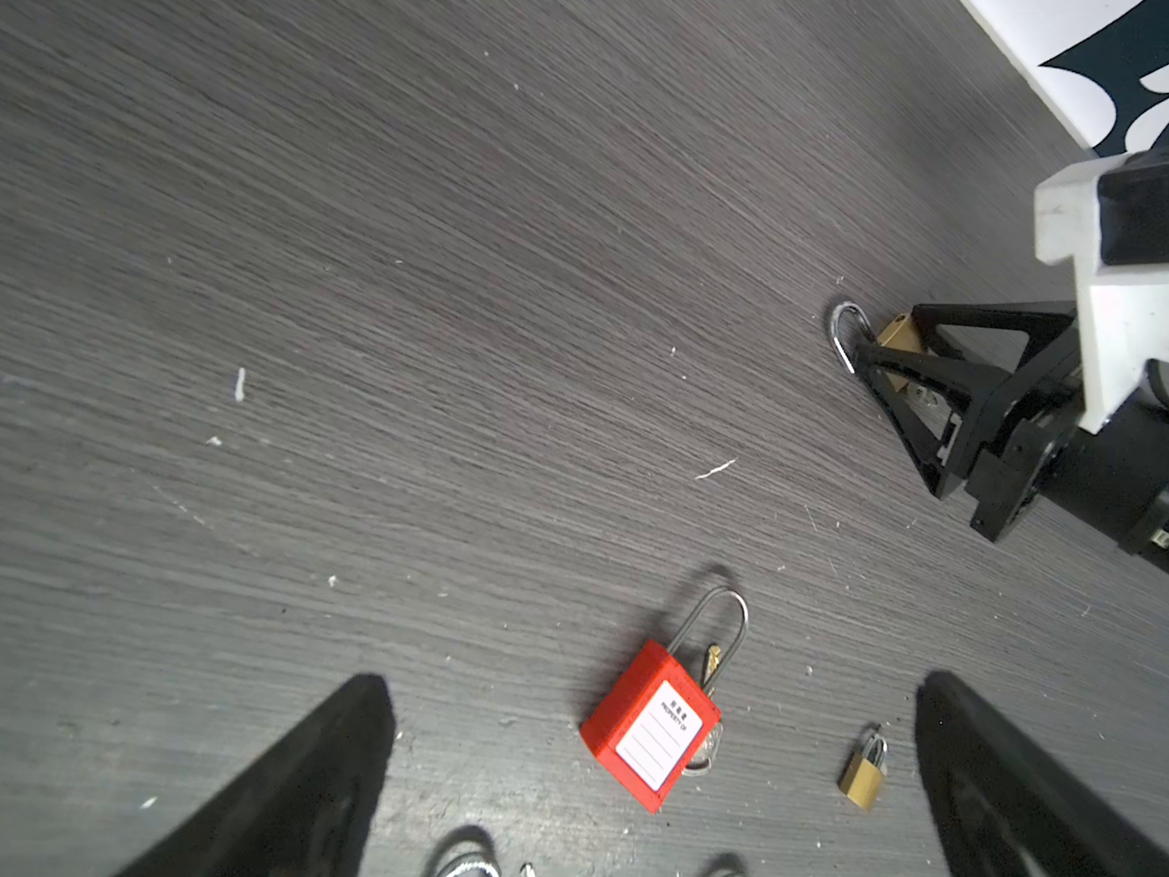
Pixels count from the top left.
Q1. What's the z-distance of the small brass padlock near (861,781) from the camera (cm)? Number only.
A1. 28.2

Q2. wondering how long the red padlock near (656,718) is
Report lengths in cm. Number only.
A2. 9.2

Q3. What distance is the red padlock near (656,718) from the camera at (cm)? Number only.
A3. 21.7

Q4. What gripper opening do I need for the red padlock near (656,718) (cm)? Number only.
A4. 4.3

